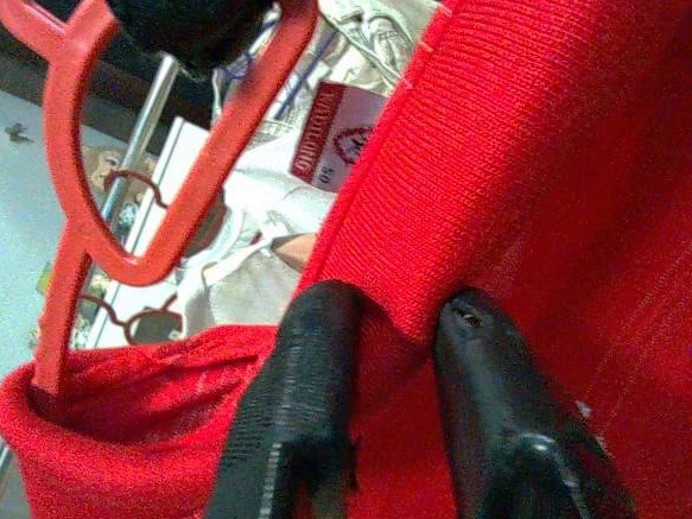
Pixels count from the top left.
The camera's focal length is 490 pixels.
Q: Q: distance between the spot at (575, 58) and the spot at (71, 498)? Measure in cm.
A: Estimated: 14.5 centimeters.
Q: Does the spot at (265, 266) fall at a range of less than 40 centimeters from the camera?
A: No
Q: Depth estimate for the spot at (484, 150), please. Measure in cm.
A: Approximately 7.6 centimeters.
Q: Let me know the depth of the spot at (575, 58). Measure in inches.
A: Around 2.8 inches.
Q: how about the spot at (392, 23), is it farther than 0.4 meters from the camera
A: Yes
